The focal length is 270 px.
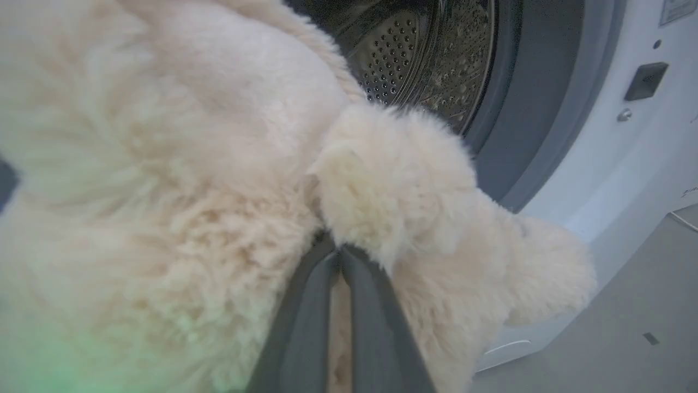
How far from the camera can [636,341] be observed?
435 millimetres

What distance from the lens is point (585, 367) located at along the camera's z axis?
1.376 ft

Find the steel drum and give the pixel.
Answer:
(425,54)

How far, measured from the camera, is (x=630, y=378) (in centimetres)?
39.5

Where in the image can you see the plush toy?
(190,190)
